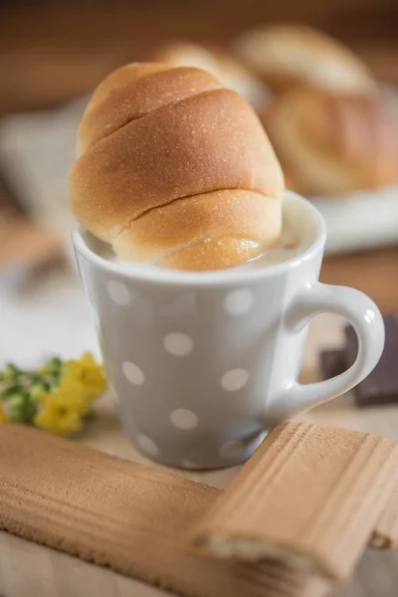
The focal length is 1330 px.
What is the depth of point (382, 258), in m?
0.655
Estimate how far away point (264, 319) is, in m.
0.440
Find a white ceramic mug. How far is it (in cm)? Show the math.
Position in the image: (219, 345)
Edges: (108, 372), (377, 309)
Size in pixels = sqrt((377 - 108)**2 + (372 - 309)**2) = 276 px
Real size ~ 9.3 cm
Distance from the camera = focal length * real size / size in pixels = 1330 * 9.3 / 276 = 44.8 cm
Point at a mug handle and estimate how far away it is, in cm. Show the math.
Position in the image: (364, 334)
Edges: (278, 422), (355, 290)
Size in pixels = sqrt((355 - 278)**2 + (422 - 290)**2) = 153 px
Real size ~ 5.1 cm
Distance from the camera = focal length * real size / size in pixels = 1330 * 5.1 / 153 = 44.3 cm
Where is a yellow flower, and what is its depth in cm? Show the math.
Position in the image: (71, 396)
Edges: (47, 430), (95, 361)
Size in pixels = sqrt((95 - 47)**2 + (430 - 361)**2) = 84 px
Real size ~ 3.1 cm
Distance from the camera = focal length * real size / size in pixels = 1330 * 3.1 / 84 = 49.1 cm
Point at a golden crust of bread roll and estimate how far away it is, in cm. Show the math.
Position in the image: (175, 170)
Edges: (90, 102), (271, 244)
Size in pixels = sqrt((271 - 90)**2 + (244 - 102)**2) = 230 px
Real size ~ 7.6 cm
Distance from the camera = focal length * real size / size in pixels = 1330 * 7.6 / 230 = 43.9 cm
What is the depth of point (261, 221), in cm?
44.6
